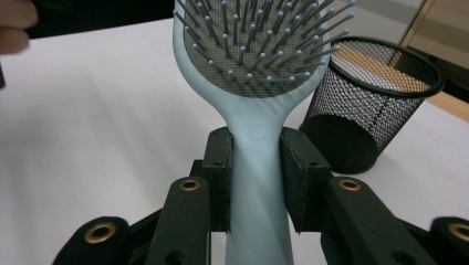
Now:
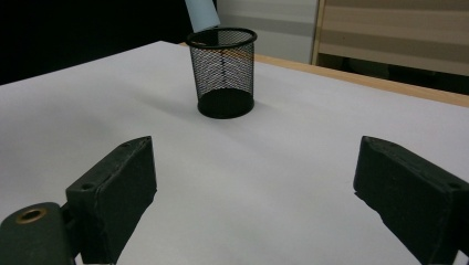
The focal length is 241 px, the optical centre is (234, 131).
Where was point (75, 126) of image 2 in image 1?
[142, 127]
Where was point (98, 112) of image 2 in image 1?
[170, 109]
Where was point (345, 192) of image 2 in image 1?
out of view
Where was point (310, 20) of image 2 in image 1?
[415, 3]
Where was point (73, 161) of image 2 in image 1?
[138, 194]
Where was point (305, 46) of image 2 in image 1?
[395, 35]
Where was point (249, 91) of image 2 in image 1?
[385, 145]
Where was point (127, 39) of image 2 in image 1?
out of view
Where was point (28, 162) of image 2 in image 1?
[84, 178]
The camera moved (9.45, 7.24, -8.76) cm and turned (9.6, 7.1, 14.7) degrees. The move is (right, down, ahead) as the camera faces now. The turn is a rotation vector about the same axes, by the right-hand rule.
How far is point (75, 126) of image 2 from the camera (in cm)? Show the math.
In image 1: (142, 127)
Lens distortion: small
With the camera's turn undone = (142, 127) rotated by (-9.6, -7.1, -14.7) degrees = (111, 198)
Parallax in y = 198 - 126 = 72 px
Pixels from centre = 198 - 131 = 67 px
Depth = (focal length * move down - pixels from centre * move ahead) / parallax = (241 * 7.24 - 67 * (-8.76)) / 72 = (1744.84 - (-586.92)) / 72 = 2331.76 / 72 = 32.4 cm
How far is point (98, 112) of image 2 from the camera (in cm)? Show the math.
In image 1: (170, 109)
Lens distortion: small
With the camera's turn undone = (170, 109) rotated by (-9.6, -7.1, -14.7) degrees = (138, 171)
Parallax in y = 171 - 112 = 59 px
Pixels from centre = 171 - 131 = 40 px
Depth = (focal length * move down - pixels from centre * move ahead) / parallax = (241 * 7.24 - 40 * (-8.76)) / 59 = (1744.84 - (-350.4)) / 59 = 2095.24 / 59 = 35.5 cm
